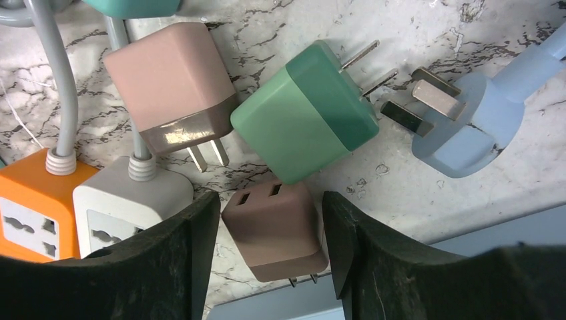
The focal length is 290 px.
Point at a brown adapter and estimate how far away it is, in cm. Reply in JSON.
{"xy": [273, 233], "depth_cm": 13.0}
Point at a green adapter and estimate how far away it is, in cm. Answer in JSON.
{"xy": [307, 123], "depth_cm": 10.7}
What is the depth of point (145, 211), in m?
0.136
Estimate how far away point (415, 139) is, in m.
0.118
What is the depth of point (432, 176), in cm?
13.7
